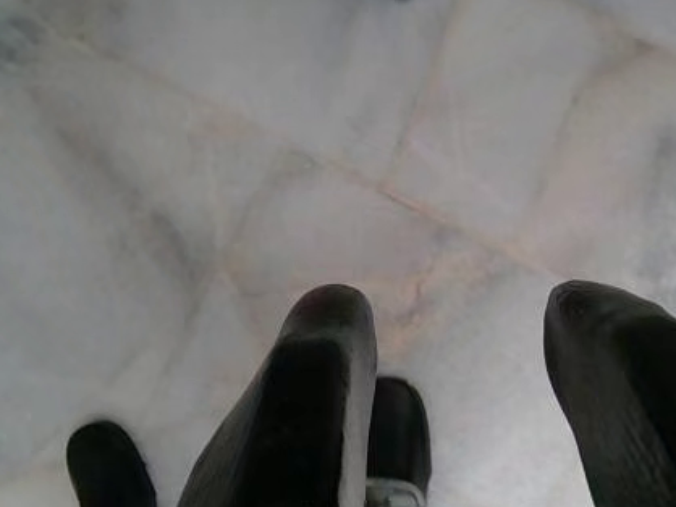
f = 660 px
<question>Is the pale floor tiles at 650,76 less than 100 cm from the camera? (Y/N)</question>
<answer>Y.</answer>
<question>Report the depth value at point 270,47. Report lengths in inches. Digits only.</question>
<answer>27.8</answer>
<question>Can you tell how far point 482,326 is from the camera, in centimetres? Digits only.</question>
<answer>63.7</answer>
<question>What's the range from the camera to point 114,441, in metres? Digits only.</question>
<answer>0.675</answer>
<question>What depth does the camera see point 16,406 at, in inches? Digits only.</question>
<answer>28.0</answer>
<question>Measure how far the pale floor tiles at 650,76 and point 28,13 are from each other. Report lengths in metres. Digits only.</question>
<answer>0.683</answer>
